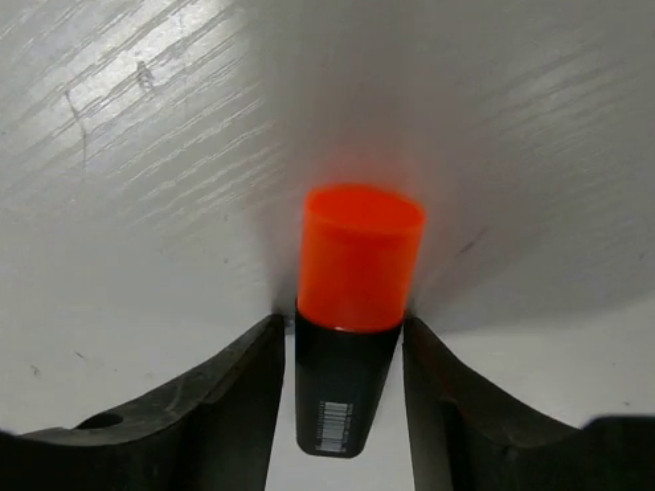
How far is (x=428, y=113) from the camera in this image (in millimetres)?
104

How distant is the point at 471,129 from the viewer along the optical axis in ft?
0.346

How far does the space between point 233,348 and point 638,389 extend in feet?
0.423

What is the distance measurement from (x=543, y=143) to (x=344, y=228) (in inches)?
1.78

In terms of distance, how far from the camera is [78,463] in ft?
0.149

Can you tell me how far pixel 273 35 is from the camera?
97 millimetres

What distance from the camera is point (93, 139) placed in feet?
0.374

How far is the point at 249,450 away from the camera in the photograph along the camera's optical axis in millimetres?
104

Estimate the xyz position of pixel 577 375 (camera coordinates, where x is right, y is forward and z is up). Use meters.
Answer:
(0.078, 0.155, -0.040)

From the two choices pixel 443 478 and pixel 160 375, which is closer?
pixel 443 478

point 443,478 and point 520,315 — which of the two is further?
point 520,315

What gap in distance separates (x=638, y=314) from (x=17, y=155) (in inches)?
6.26

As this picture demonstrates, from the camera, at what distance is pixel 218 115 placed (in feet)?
0.355

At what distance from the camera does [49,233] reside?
132 mm

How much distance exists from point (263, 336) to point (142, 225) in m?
0.040

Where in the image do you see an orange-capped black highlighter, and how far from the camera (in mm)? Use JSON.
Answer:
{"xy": [357, 260], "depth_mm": 113}

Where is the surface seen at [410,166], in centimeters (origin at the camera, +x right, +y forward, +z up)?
(1.8, 11.2, 1.7)

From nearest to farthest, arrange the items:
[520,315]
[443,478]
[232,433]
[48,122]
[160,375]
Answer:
[443,478] < [232,433] < [48,122] < [520,315] < [160,375]
